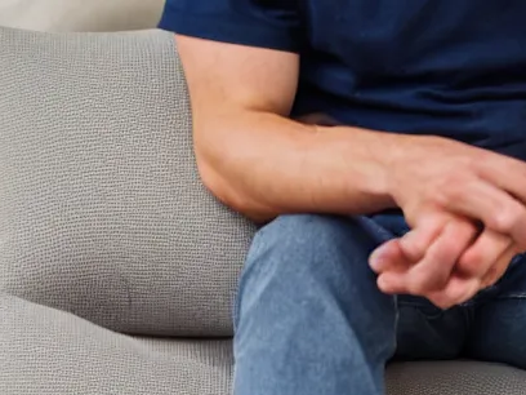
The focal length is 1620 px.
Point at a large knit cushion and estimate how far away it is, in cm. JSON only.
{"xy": [98, 181], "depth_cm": 202.8}
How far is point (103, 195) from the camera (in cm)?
202.1
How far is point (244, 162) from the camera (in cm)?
190.2
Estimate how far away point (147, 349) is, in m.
1.98
